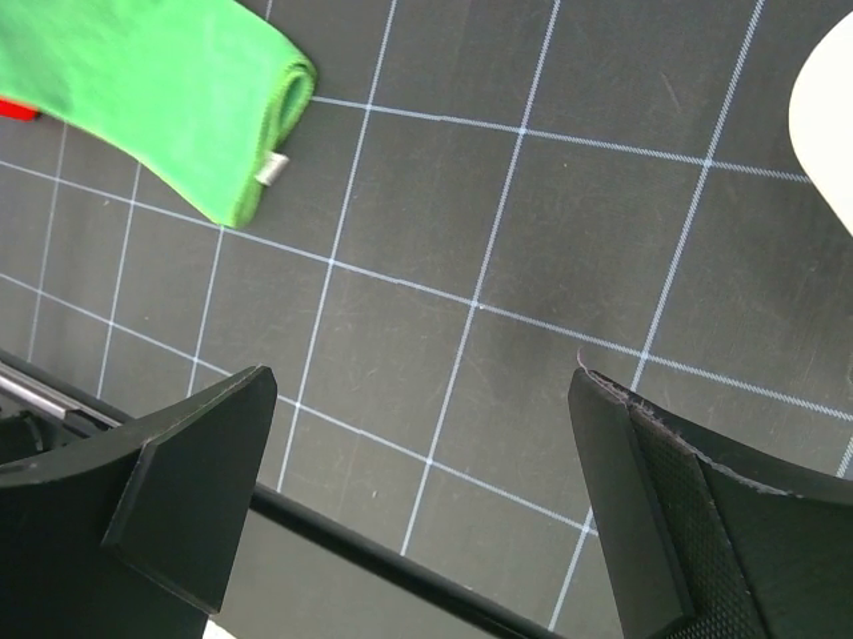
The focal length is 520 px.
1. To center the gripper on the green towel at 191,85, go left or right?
Going by the photo, left.
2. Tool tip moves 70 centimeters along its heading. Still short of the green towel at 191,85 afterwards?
No
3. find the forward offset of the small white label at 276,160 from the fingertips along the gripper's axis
Estimated 250 millimeters.
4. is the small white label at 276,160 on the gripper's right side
No
